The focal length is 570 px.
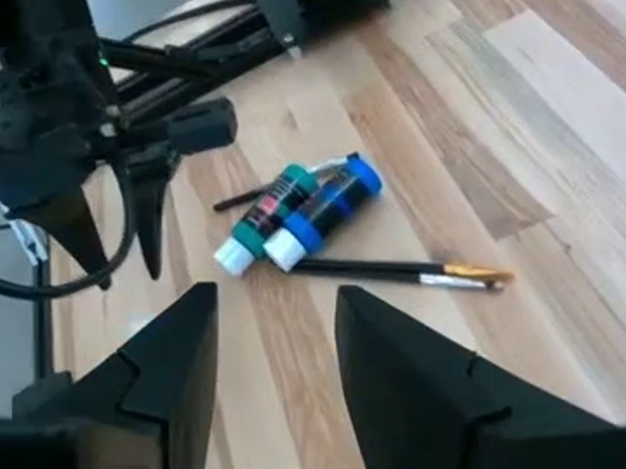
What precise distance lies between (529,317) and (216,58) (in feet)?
1.224

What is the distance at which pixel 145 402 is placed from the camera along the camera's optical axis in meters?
0.061

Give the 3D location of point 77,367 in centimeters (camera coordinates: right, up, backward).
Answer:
(-19.9, -11.3, -45.8)

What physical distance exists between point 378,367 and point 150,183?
0.829 ft

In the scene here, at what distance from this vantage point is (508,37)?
49.6cm

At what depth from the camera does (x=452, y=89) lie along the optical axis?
0.486 metres

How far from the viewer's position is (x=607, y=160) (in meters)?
0.414

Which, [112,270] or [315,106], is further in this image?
[315,106]

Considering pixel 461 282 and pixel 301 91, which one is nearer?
pixel 461 282

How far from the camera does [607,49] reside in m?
0.460

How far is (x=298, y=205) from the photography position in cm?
43.9

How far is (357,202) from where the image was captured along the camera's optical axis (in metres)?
0.436

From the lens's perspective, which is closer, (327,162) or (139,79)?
(327,162)

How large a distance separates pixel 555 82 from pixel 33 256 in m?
0.492

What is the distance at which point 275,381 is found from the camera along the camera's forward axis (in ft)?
1.321

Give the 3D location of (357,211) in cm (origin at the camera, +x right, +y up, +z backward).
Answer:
(3.3, 1.9, -45.4)

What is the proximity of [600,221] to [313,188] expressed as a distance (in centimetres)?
19.2

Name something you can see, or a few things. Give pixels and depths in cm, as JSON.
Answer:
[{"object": "thin paintbrush", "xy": [399, 271], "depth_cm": 41.3}]
